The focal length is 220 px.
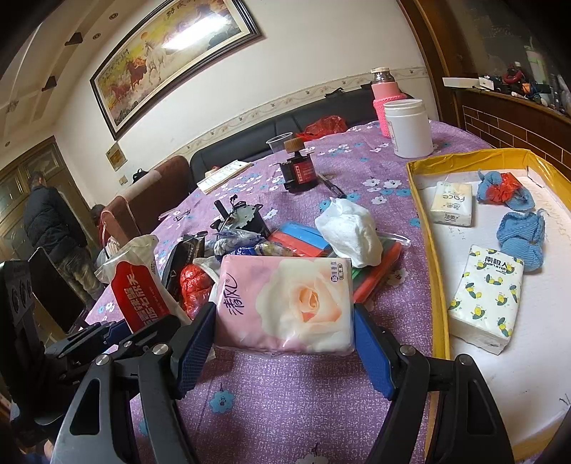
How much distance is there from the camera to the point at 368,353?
8.2 cm

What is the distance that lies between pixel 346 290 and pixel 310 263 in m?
0.025

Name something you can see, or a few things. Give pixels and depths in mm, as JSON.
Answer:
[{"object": "yellow-rimmed white tray", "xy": [433, 257], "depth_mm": 127}, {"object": "purple flowered tablecloth", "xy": [285, 400], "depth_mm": 129}, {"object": "pink rose-printed tissue pack", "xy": [285, 305], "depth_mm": 109}, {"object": "crumpled white cloth", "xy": [347, 232], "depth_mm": 150}]

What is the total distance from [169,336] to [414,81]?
6.552 feet

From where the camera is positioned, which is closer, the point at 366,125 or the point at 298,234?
the point at 298,234

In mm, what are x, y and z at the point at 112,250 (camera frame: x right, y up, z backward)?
(-1275, -24, -1294)

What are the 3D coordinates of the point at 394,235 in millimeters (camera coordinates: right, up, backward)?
(109, 11, -193)

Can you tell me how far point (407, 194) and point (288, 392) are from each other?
10.69 inches

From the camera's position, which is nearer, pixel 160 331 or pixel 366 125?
pixel 160 331

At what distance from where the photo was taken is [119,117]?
1550 mm

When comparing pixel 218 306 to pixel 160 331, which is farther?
pixel 160 331

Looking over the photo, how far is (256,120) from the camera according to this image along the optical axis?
62.36 inches

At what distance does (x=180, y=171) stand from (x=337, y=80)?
1512mm

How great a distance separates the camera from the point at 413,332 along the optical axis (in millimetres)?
128

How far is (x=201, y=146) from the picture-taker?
1.774 m

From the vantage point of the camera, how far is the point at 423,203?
0.741ft

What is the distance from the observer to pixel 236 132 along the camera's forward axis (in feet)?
5.451

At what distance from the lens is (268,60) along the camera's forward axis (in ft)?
4.057
